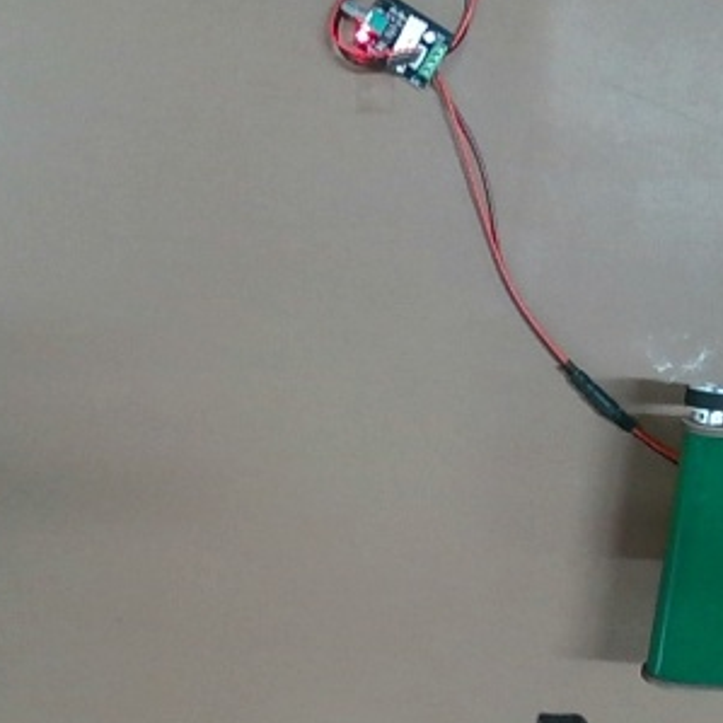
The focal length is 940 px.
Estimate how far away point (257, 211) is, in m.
0.557
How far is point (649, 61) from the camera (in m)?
0.546
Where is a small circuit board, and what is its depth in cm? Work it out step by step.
Location: (395, 30)
Edge pixels: (364, 16), (438, 61)
Apparent span = √((438 - 364)² + (61 - 16)²) = 87 px
Actual span ≈ 4.9 cm
Depth = focal length × actual span / apparent span = 940 × 4.9 / 87 = 52.9 cm
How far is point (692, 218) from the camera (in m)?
0.564
